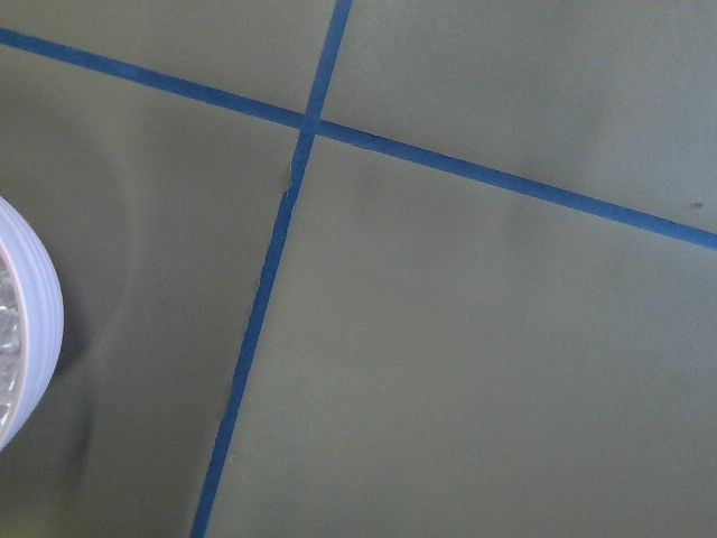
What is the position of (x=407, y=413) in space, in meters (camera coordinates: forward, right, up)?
(0.352, 0.032, -0.099)

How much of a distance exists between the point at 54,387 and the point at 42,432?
0.033 meters

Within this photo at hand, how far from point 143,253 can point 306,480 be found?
7.39 inches

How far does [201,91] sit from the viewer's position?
1.092 ft

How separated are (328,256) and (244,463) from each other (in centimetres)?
15.3

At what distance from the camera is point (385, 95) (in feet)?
1.095

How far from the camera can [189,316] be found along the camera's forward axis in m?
0.345

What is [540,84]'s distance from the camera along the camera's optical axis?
1.094 ft

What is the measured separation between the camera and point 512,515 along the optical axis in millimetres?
358

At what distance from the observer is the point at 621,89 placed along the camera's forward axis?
33.4 centimetres

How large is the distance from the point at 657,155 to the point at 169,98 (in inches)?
12.53

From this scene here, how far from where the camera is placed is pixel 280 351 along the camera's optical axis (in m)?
0.348

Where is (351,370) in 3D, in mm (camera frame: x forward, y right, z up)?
(349, -6, -69)

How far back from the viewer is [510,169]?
1.109 feet

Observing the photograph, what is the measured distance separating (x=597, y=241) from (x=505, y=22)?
0.153 metres

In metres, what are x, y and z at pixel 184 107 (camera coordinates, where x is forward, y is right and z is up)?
(0.334, -0.113, 0.103)

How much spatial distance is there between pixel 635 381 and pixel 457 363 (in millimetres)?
122

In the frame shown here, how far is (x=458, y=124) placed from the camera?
1.101 feet
